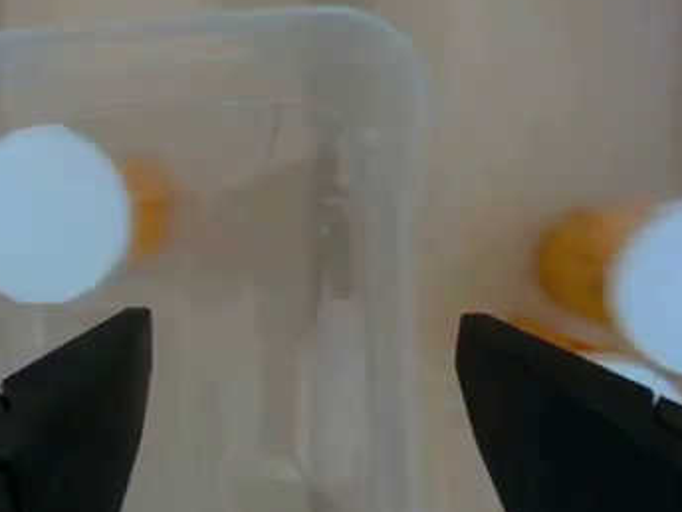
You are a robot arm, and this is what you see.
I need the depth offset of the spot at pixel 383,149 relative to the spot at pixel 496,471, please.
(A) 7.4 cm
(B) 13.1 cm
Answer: B
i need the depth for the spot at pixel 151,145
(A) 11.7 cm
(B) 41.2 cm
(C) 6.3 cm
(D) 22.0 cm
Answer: D
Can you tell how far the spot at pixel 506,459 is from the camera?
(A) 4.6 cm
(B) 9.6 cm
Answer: B
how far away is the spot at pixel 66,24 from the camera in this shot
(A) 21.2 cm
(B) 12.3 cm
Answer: A
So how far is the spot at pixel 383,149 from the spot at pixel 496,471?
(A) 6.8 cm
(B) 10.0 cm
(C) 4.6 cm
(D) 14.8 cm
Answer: D
